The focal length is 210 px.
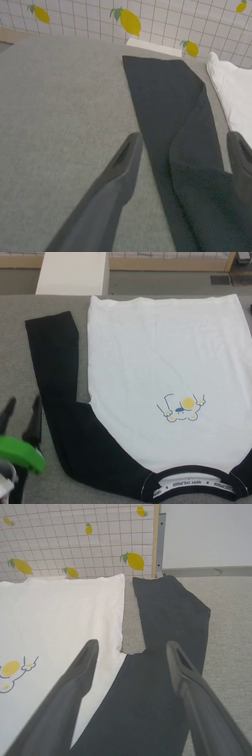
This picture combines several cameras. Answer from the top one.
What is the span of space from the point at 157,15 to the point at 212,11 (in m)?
0.207

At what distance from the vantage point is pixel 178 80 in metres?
0.324

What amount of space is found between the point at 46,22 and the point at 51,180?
2.936ft

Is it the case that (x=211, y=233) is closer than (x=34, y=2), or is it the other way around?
(x=211, y=233)

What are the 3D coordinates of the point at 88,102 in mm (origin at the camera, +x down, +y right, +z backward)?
(-29, -45, -282)

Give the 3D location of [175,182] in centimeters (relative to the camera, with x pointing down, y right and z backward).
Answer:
(5.3, 4.6, -20.0)

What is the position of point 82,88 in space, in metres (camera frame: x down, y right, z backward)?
(-0.049, -0.056, -0.302)

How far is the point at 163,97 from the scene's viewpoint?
0.956 ft

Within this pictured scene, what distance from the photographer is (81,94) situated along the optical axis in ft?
0.967

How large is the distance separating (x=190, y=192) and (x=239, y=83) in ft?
0.751

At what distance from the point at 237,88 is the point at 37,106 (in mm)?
280

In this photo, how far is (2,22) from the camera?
3.228ft

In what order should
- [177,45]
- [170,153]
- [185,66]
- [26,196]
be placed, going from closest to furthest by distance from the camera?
[26,196] → [170,153] → [185,66] → [177,45]

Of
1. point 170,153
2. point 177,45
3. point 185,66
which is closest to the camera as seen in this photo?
point 170,153

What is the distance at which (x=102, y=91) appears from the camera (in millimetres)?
300

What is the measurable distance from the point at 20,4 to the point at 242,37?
2.847 ft

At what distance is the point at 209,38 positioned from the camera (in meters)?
0.809

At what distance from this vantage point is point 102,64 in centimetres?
35.2

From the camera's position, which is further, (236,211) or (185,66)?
(185,66)

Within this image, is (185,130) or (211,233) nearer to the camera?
(211,233)

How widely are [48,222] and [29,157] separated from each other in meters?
0.069

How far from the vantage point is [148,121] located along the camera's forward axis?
0.844 ft

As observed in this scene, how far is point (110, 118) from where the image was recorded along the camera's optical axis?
263mm
